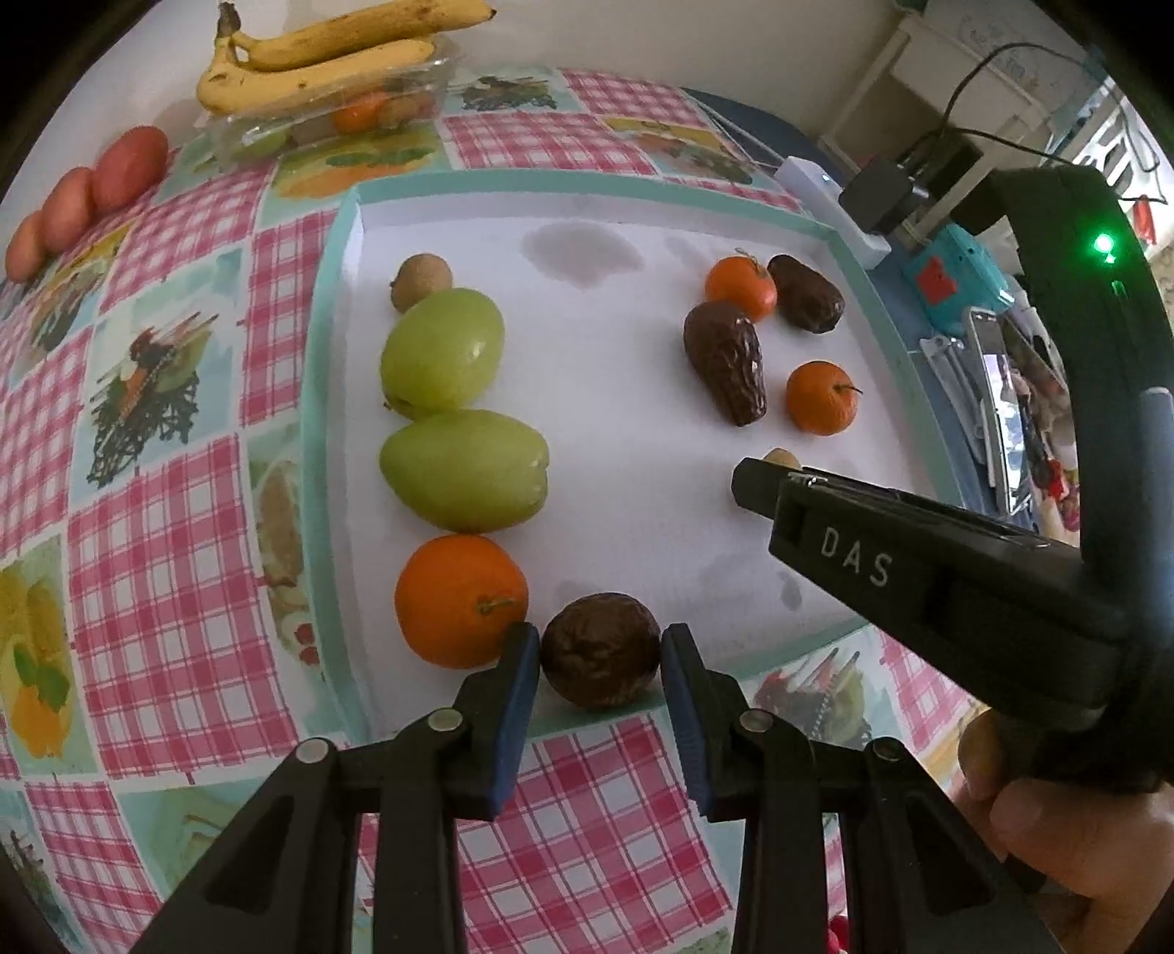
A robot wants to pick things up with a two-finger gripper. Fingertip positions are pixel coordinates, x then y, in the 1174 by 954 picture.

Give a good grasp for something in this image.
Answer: [[779, 341], [845, 477]]

